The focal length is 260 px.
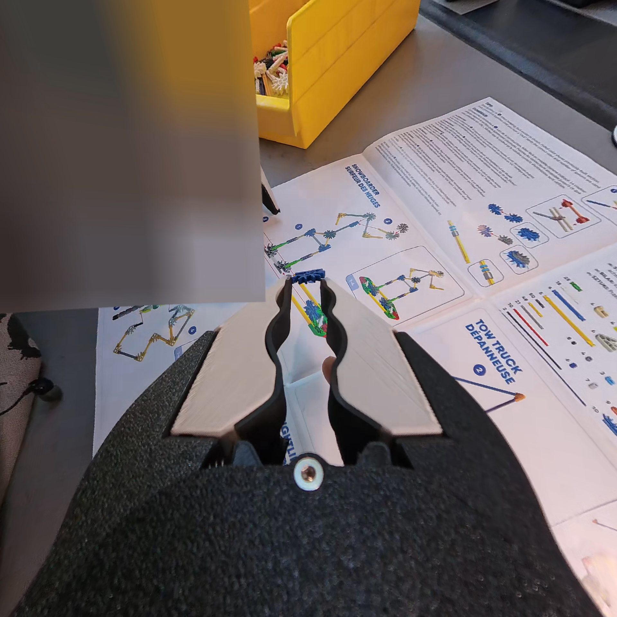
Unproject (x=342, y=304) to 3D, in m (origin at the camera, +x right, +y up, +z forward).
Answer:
(0.015, 0.002, 0.112)

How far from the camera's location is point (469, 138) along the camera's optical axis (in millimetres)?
241

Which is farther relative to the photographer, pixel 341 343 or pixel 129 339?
pixel 129 339

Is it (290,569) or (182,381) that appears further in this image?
(182,381)

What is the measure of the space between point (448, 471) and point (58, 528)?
24.2 cm

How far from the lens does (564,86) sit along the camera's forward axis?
0.811ft

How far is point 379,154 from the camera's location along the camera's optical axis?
25.5cm

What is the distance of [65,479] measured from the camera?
0.178 meters

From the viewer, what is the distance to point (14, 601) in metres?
0.152

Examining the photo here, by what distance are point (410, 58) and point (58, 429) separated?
0.523m

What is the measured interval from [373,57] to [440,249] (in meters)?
0.267

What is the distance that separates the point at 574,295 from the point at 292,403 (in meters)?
0.193

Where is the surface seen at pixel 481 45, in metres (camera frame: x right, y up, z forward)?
(0.203, 0.309, 0.303)

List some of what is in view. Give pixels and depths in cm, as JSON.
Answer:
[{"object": "patterned fabric pouch", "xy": [16, 350], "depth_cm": 21.3}, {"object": "unfolded instruction sheet", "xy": [417, 207], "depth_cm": 21.9}, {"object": "grey table", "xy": [434, 67], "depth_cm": 30.2}, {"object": "yellow bin", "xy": [334, 76], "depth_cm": 25.7}]

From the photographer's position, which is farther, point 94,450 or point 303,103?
point 303,103

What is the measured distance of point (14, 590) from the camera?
0.155 meters

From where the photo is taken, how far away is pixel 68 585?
0.040 metres

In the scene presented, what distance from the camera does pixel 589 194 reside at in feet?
0.635
